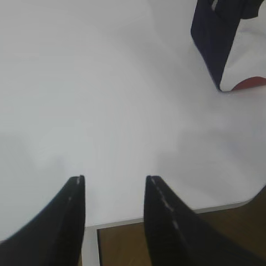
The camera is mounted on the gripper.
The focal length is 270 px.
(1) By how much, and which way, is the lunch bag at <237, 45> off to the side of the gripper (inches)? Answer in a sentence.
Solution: In the left-right direction, the lunch bag at <237, 45> is displaced from the claw by 6.0 in right.
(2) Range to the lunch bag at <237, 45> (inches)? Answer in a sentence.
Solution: The depth of the lunch bag at <237, 45> is 13.4 in.
